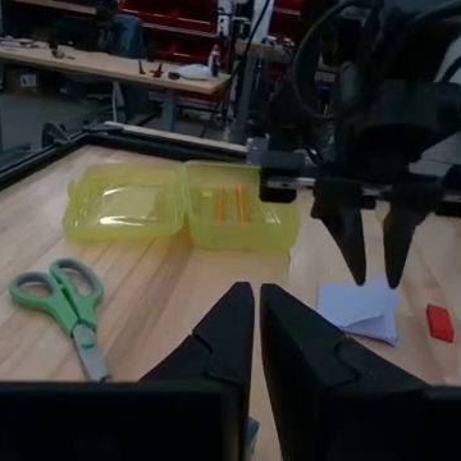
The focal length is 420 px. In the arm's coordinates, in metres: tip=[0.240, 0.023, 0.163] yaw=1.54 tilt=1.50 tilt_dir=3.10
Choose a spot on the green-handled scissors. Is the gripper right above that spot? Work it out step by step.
Green-handled scissors: at (67, 301)
Where the gripper would land: below the picture
Gap right in the picture ~ -0.131 m
Gap up in the picture ~ 0.225 m
Picture right, in the arm's axes = (cos(yaw), sin(yaw)) = (cos(1.54), sin(1.54)) = (0.031, 1.000)
Picture up, in the arm's axes = (-sin(yaw), cos(yaw)) = (-1.000, 0.031)
Move = gap right * picture right + gap up * picture up = -0.131 * (0.031, 1.000) + 0.225 * (-1.000, 0.031) = (-0.229, -0.124) m
New position = tip + move = (0.240, 0.023) + (-0.229, -0.124) = (0.011, -0.101) m
Length of the move = sqrt((-0.229)**2 + (-0.124)**2) = 0.260 m
Lined up (within 0.02 m)? 0.260 >= 0.02, so no
